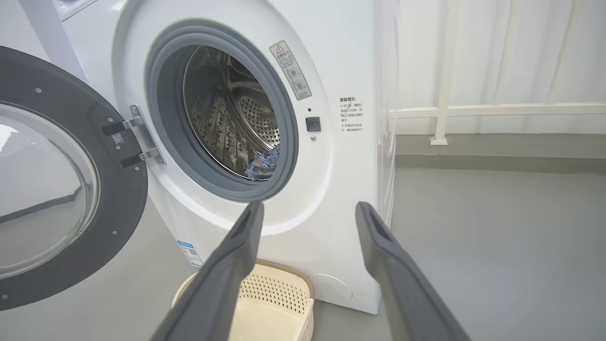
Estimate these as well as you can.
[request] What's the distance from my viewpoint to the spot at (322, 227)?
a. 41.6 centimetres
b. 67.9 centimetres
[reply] a
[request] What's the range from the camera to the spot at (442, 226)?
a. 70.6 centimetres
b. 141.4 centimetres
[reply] a
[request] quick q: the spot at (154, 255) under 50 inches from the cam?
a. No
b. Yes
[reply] b
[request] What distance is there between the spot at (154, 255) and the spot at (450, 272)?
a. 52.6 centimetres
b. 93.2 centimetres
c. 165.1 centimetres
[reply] b
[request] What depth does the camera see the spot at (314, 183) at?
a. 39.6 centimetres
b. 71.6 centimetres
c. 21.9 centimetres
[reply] a
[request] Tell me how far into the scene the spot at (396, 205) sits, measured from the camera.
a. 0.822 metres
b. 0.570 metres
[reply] a
